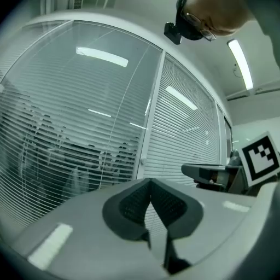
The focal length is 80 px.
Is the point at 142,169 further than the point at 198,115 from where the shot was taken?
No

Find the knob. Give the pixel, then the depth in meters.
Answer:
(142, 162), 0.391 meters

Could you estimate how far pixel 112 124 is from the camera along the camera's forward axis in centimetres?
37.8

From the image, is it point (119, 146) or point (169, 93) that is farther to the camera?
point (169, 93)

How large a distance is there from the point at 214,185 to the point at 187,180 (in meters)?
0.516

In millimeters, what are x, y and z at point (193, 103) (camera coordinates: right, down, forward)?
(501, -353, 649)

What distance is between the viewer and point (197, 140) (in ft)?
1.954

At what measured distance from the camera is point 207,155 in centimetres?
63.1

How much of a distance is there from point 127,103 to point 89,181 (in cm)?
40.9

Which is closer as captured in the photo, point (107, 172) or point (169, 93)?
point (107, 172)

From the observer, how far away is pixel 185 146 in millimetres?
534

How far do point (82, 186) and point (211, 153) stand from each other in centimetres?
107.6

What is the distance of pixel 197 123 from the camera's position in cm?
62.5

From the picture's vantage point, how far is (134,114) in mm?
424

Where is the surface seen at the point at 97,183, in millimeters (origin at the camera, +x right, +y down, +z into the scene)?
(-191, 188, 324)

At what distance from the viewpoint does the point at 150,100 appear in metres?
0.467

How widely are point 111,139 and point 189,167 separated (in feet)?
1.068

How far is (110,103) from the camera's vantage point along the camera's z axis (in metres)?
0.382
